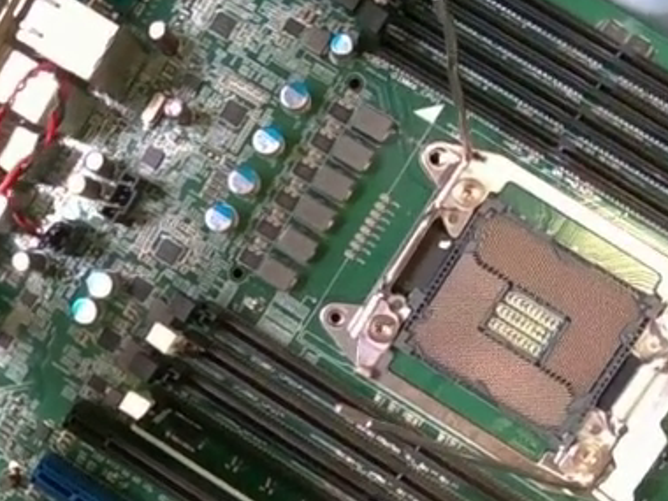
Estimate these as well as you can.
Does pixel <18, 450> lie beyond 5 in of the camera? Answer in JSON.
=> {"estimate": true}
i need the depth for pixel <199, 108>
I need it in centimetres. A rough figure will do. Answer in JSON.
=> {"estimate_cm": 21}
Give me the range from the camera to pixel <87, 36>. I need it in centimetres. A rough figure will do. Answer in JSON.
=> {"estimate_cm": 18}
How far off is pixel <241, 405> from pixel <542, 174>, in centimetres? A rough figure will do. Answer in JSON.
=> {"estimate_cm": 11}
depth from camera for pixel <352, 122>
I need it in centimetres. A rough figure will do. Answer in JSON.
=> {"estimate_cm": 20}
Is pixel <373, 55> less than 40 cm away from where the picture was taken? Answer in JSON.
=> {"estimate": true}
